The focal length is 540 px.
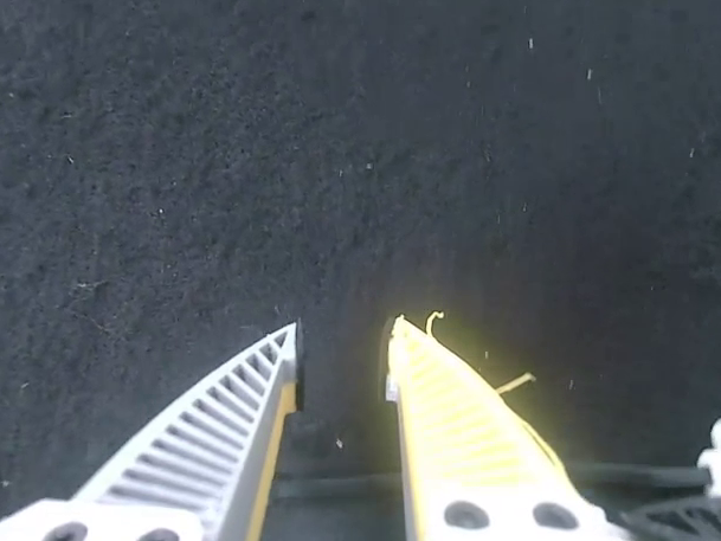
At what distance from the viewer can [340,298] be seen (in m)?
0.173

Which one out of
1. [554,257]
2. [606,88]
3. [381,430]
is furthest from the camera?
[606,88]

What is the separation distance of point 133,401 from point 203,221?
0.061m

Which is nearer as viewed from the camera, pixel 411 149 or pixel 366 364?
pixel 366 364

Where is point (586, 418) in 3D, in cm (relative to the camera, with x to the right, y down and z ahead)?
(6.7, 4.4, 16.1)

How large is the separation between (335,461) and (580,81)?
6.39 inches

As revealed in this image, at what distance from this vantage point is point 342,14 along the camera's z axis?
214mm

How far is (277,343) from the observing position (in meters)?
0.126

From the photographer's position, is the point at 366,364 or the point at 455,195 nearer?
the point at 366,364

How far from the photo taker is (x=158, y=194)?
184mm

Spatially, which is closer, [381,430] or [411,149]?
[381,430]

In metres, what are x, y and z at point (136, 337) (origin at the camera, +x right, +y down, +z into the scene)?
(-0.069, 0.021, 0.166)

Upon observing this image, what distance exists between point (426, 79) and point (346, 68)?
31 millimetres

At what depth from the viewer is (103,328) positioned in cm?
16.7

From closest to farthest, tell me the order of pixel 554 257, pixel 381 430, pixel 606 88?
pixel 381 430, pixel 554 257, pixel 606 88

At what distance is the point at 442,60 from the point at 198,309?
0.129 meters

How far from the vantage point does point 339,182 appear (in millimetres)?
187

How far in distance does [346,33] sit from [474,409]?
165 millimetres

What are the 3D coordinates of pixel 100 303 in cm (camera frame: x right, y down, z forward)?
(-8.2, 1.0, 17.0)

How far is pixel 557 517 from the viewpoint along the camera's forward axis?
0.075 m

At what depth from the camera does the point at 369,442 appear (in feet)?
0.517

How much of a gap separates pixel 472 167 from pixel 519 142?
0.020m

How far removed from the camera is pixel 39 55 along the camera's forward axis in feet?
0.669
